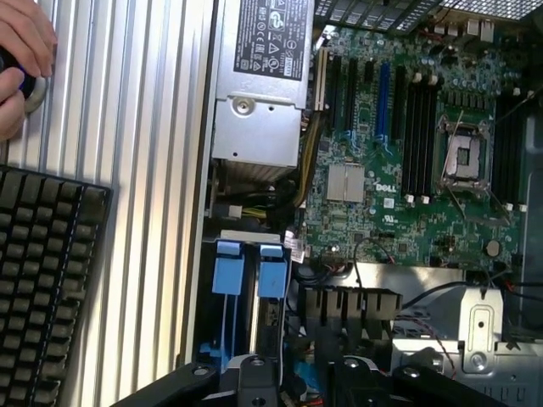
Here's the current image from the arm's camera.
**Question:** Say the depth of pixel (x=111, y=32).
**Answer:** About 38.6 centimetres.

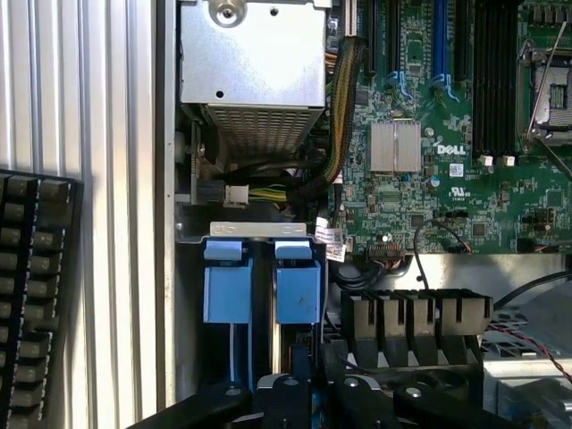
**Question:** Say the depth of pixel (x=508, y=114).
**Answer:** About 30.4 centimetres.

